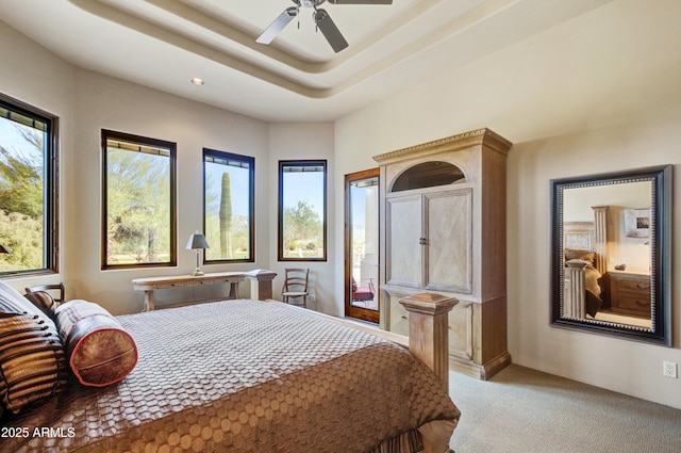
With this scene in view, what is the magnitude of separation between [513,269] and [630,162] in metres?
1.30

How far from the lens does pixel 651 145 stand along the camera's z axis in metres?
2.47

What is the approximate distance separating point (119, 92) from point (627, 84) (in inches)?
209

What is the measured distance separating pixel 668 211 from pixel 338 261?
12.5 ft

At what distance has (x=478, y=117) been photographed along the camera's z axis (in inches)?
137

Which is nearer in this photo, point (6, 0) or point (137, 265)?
point (6, 0)

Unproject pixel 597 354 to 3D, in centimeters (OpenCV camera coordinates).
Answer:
(221, 110, 268)

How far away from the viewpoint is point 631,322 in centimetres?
253

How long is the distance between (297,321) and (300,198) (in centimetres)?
355

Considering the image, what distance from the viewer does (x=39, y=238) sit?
3240 millimetres

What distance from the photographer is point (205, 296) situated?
452cm

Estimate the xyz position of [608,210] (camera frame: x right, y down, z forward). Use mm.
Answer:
(2277, -136, 2654)

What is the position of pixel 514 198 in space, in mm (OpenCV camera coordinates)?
(1794, -285, 3217)

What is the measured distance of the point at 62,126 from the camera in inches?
134

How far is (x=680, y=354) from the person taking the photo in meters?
2.32

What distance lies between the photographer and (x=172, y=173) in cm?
433

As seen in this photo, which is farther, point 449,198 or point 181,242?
point 181,242

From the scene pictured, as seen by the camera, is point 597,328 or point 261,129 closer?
point 597,328

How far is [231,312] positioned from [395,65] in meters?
3.13

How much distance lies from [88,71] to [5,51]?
859 millimetres

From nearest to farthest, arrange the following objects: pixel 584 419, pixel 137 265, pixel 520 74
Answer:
pixel 584 419 < pixel 520 74 < pixel 137 265

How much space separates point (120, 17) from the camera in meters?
2.85

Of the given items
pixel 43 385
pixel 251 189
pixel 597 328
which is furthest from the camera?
pixel 251 189
